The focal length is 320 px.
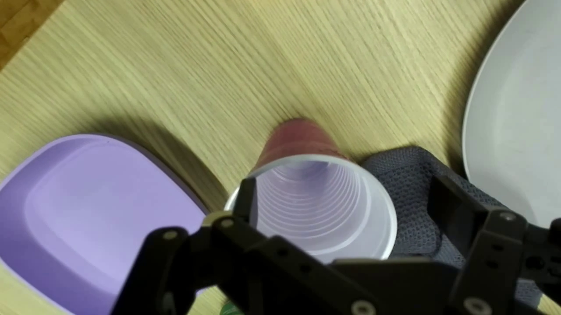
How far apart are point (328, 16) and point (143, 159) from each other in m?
0.18

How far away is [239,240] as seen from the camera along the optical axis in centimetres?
10.5

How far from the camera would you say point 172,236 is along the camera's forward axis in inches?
4.20

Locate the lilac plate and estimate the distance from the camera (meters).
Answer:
[92,205], 0.304 meters

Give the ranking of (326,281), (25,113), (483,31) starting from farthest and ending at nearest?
(25,113) > (483,31) > (326,281)

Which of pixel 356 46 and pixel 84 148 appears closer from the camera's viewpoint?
pixel 356 46

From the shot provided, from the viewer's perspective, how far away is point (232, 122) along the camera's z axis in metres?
0.28

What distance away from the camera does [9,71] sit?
0.26 metres

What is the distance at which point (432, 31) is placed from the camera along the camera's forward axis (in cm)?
24.7

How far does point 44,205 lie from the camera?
305mm

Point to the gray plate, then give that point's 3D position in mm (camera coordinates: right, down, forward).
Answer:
(521,109), at (194, -40, 262)

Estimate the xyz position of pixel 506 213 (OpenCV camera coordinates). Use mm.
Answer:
(83, 21, 120)

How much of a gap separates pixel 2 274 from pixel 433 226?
1.424 feet

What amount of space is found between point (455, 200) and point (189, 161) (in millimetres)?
221

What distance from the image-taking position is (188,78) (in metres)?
0.27

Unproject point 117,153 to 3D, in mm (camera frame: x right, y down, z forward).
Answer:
(-145, -3, 282)

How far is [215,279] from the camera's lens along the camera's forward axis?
11.8 centimetres

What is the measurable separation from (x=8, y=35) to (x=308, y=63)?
232 millimetres

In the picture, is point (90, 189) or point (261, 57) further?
point (90, 189)
